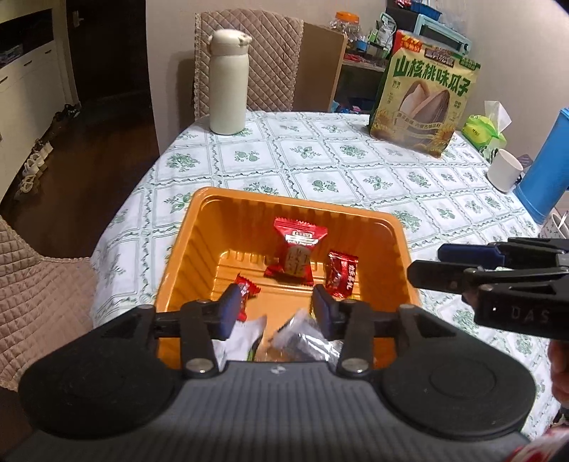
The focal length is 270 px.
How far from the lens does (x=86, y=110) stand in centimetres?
200.3

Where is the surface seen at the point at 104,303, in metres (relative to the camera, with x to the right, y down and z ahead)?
(-0.193, 0.087, 0.240)

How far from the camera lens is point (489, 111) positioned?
1.889 ft

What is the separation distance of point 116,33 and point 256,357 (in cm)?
286.0

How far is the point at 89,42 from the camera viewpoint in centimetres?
163.2

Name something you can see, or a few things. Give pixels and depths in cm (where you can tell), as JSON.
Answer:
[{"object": "dark red candy", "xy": [340, 274], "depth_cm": 26.7}, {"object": "large red packet", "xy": [295, 256], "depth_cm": 24.7}, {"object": "orange plastic tray", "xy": [199, 220], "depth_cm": 23.4}, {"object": "floral tablecloth", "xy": [356, 171], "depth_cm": 42.3}, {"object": "white cup", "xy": [505, 171]}, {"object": "small red candy", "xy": [245, 291]}]

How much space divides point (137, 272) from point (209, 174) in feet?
0.58

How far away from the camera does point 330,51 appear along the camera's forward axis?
0.87m

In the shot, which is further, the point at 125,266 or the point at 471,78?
the point at 471,78

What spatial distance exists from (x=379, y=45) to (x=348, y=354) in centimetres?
137.1

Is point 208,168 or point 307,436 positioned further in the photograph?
point 208,168

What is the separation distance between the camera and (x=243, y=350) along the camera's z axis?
7.67 inches

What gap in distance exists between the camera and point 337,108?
3.571ft

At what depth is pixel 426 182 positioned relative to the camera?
44.0cm

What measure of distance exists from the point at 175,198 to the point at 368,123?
0.44 m

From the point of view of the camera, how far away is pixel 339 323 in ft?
0.31

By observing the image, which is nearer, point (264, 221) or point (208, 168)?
point (264, 221)

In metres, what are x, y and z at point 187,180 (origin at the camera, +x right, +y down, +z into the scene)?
(-0.128, -0.063, 0.357)
